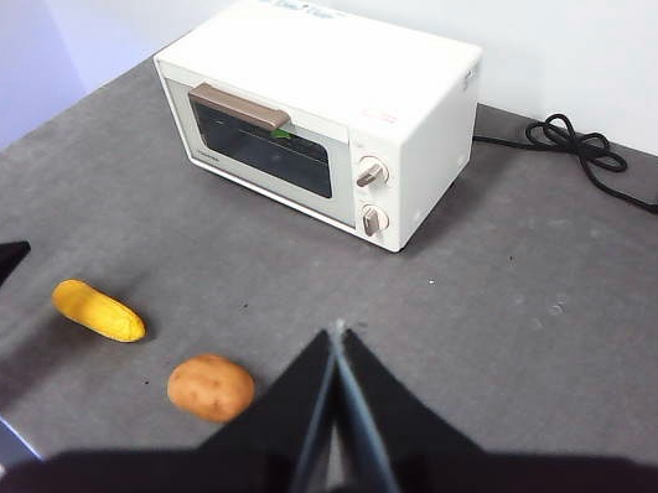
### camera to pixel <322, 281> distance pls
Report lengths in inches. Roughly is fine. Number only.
28

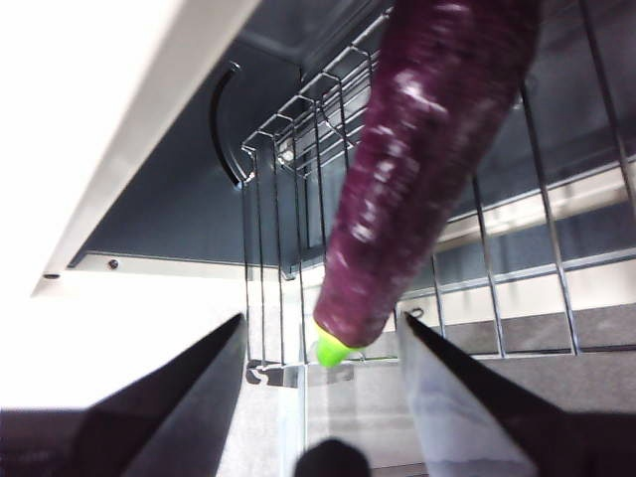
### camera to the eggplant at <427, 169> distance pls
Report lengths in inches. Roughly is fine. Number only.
5

